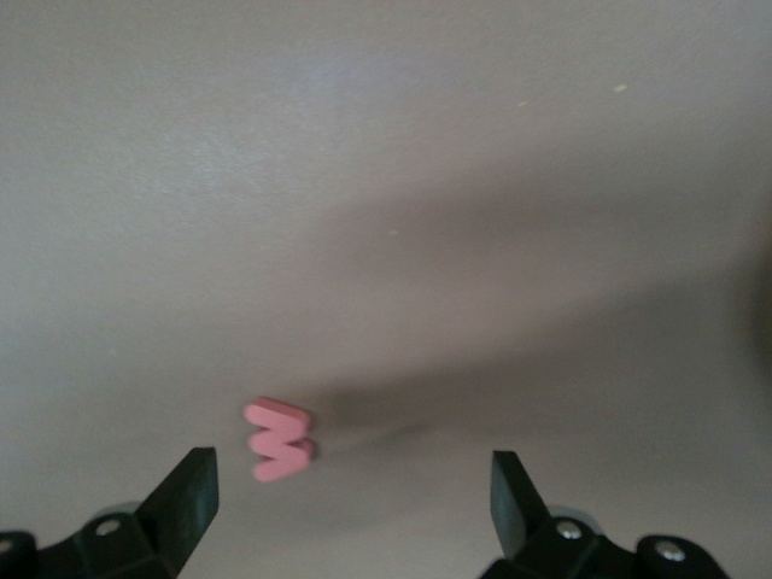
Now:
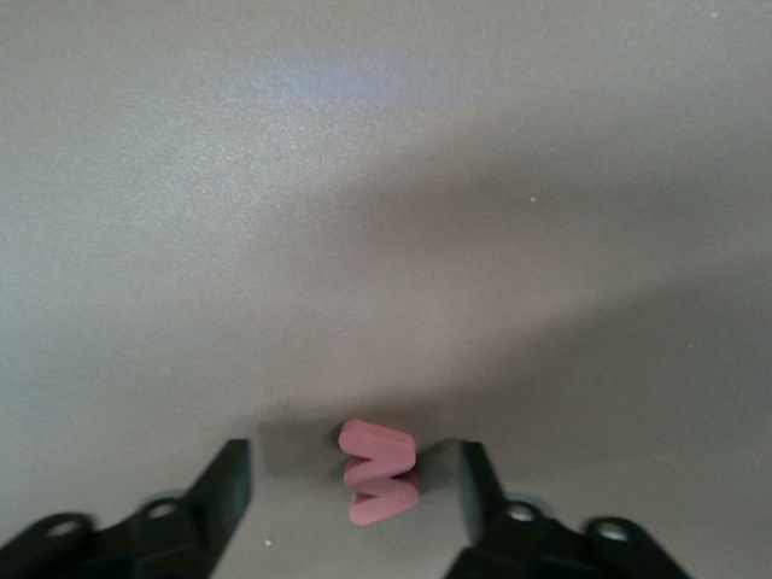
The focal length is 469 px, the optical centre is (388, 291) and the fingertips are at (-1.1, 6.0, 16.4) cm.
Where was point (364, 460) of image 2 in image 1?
[265, 429]
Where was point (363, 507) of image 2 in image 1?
[265, 467]
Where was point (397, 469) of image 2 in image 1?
[290, 438]
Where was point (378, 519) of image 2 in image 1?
[277, 477]
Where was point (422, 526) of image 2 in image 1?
[312, 486]
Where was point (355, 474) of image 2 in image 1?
[257, 441]
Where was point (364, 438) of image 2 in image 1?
[265, 412]
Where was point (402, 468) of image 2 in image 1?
[294, 437]
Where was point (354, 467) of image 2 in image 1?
[256, 435]
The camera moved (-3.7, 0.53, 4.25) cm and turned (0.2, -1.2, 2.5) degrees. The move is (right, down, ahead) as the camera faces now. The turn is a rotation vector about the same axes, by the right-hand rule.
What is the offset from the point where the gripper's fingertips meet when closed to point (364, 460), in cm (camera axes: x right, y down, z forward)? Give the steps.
Same point in image 1: (265, 429)
Lens distortion: small
With the camera's turn undone = (265, 429) rotated by (-0.2, 1.2, -2.5) degrees = (281, 435)
Parallax in x = 281 - 364 = -83 px
Pixels from centre = 281 - 388 = -107 px
Depth = (focal length * move right - pixels from centre * move ahead) / parallax = (469 * (-3.7) - (-107) * 4.25) / (-83) = (-1735.3 - (-454.75)) / (-83) = -1280.55 / (-83) = 15.4 cm
Right of the camera = (x - centre x) * depth / focal length = (364 - 388) * 15.4 / 469 = -0.8 cm
Down from the camera = (y - centre y) * depth / focal length = (460 - 291) * 15.4 / 469 = 5.5 cm
From the fingertips = (right, down, depth) - fingertips = (-0.8, 5.5, 15.4) - (-1.1, 6.0, 16.4) = (0.3, -0.5, -1.0) cm
Is that point where the fingertips would close? yes
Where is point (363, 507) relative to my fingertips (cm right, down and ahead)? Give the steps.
Same point in image 1: (265, 467)
Lens distortion: small
With the camera's turn undone = (265, 467) rotated by (-0.2, 1.2, -2.5) degrees = (283, 473)
Parallax in x = 283 - 363 = -80 px
Pixels from centre = 283 - 388 = -105 px
Depth = (focal length * move right - pixels from centre * move ahead) / parallax = (469 * (-3.7) - (-105) * 4.25) / (-80) = (-1735.3 - (-446.25)) / (-80) = -1289.05 / (-80) = 16.1 cm
Right of the camera = (x - centre x) * depth / focal length = (363 - 388) * 16.1 / 469 = -0.9 cm
Down from the camera = (y - centre y) * depth / focal length = (507 - 291) * 16.1 / 469 = 7.4 cm
From the fingertips = (right, down, depth) - fingertips = (-0.9, 7.4, 16.1) - (-1.1, 6.0, 16.4) = (0.2, 1.4, -0.3) cm
Is that point where the fingertips would close? maybe
